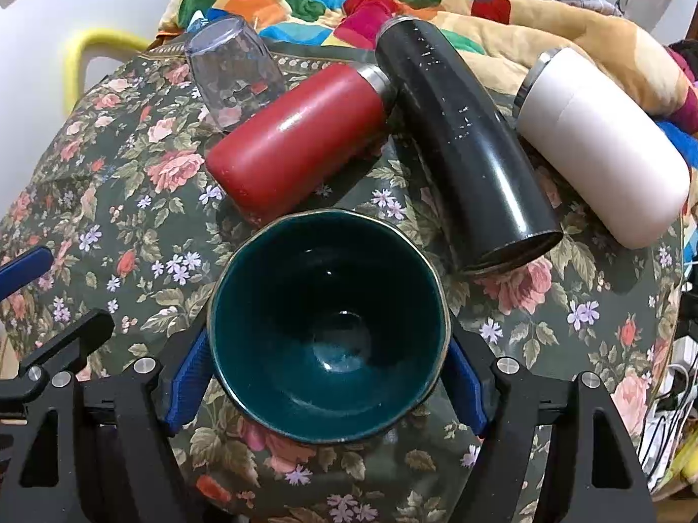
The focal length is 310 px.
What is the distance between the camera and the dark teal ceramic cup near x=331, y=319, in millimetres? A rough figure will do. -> 133 millimetres
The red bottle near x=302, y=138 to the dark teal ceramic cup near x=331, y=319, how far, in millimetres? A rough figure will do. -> 94 millimetres
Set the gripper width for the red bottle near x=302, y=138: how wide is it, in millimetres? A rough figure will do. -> 55 millimetres
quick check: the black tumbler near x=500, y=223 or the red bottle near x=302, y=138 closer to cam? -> the black tumbler
